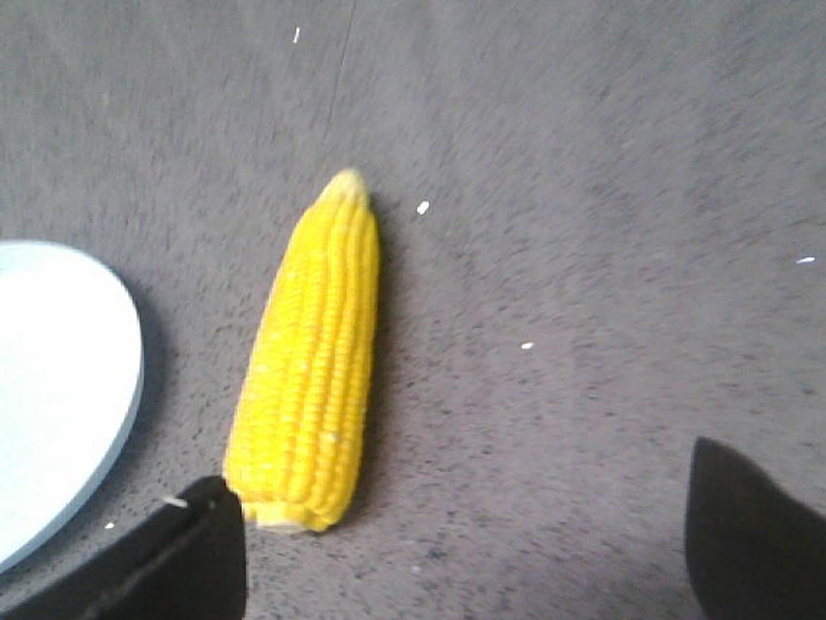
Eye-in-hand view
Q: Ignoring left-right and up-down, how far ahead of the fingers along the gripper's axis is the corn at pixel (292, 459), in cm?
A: 12.8cm
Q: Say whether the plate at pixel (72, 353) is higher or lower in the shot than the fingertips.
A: Higher
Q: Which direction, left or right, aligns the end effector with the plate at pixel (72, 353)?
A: Left
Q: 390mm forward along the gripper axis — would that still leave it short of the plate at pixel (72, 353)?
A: No
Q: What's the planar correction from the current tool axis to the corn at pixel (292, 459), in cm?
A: 6.4cm left / 6.5cm down
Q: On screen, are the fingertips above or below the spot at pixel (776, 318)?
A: Below
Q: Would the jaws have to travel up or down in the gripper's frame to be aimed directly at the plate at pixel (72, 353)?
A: Down
